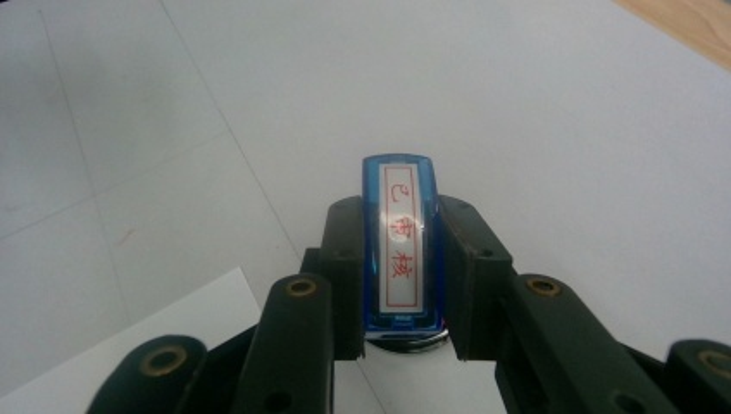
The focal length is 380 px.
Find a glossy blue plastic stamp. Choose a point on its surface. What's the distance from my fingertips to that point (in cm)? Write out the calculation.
Where the fingertips would meet: pixel (394, 228), depth ≈ 11.2 cm
Glossy blue plastic stamp: pixel (404, 280), depth ≈ 9.2 cm
Forward = object depth − fingertip depth = 9.2 − 11.2 = -2.0 cm
Right of the fingertips ≈ 0.1 cm
Down from the fingertips ≈ 1.2 cm
Total distance = √(forward² + right² + down²) = √((-2.0)² + 0.1² + 1.2²) = 2.3 cm
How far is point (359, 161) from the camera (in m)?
0.233
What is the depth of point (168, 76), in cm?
27.8
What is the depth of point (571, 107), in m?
0.243
